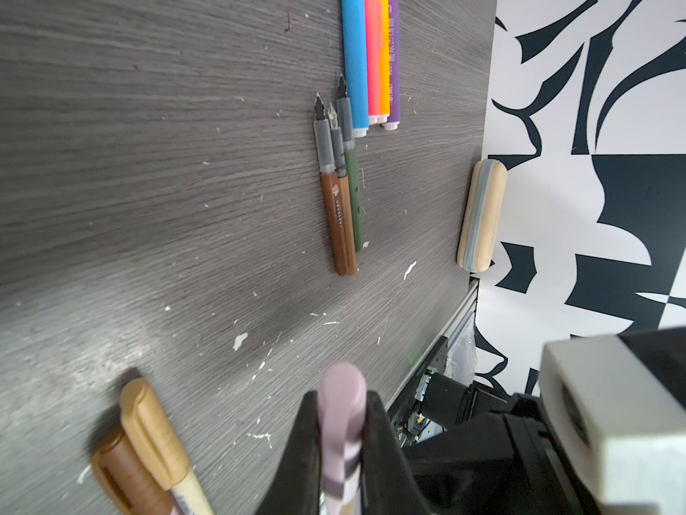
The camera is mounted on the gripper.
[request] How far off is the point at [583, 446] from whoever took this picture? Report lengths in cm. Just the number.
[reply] 8.2
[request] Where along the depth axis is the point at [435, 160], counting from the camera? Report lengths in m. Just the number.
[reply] 0.363
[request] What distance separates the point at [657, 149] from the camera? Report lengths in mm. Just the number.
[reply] 435
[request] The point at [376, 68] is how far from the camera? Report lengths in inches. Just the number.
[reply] 8.2
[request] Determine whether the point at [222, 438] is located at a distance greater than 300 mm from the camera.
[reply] no
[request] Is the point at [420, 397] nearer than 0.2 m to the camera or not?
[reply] no
